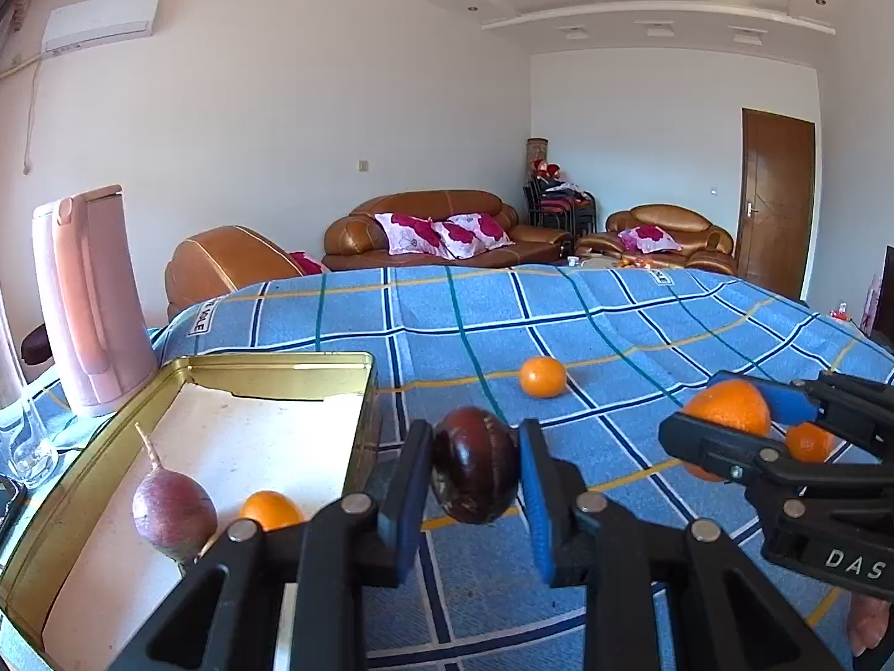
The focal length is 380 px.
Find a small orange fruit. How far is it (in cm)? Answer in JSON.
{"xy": [542, 374], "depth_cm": 31.1}
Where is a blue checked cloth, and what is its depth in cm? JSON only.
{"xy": [470, 638], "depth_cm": 12.8}
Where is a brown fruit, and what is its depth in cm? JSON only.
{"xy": [476, 458], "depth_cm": 10.4}
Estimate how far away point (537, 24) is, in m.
2.981
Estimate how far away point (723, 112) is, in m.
2.897
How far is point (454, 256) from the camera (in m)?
2.556
